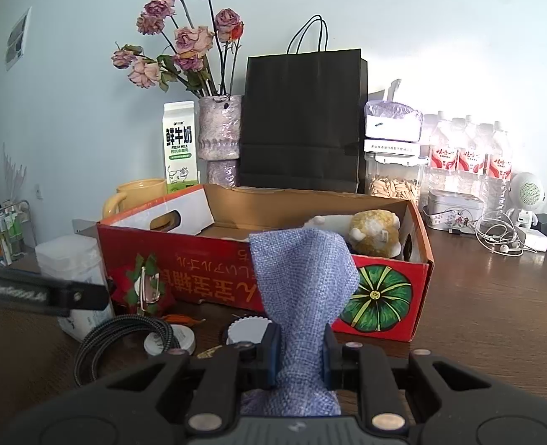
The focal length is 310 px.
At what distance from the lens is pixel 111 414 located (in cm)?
5.0

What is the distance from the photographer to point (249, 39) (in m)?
0.690

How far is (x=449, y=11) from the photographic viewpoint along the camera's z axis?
490 millimetres

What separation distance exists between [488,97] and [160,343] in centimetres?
71.8

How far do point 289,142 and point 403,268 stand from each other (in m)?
0.464

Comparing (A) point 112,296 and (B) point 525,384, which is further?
(A) point 112,296

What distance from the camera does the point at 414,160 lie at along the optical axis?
501 millimetres

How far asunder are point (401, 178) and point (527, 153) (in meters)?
0.325

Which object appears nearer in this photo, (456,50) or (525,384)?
(525,384)

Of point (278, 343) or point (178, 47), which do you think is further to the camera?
point (178, 47)

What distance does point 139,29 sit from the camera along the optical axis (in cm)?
59.5

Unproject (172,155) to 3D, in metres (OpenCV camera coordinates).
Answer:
(-0.226, -0.153, 0.664)

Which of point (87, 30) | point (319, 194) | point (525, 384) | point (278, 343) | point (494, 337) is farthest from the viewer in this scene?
point (87, 30)

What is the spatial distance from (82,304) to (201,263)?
4.39 inches

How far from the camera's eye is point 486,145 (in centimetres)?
52.2

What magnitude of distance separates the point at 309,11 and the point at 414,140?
1.353 feet

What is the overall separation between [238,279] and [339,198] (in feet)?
0.758

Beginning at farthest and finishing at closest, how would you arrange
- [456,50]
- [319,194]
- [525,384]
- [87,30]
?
1. [87,30]
2. [456,50]
3. [319,194]
4. [525,384]

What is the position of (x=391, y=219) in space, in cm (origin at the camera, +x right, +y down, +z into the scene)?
(12.4, -0.5, 31.4)

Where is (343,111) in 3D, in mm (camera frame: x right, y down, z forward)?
(128, -212, 553)

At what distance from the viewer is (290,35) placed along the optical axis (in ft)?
2.131

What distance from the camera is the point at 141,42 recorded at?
838 millimetres

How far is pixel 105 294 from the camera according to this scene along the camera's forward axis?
20.0cm
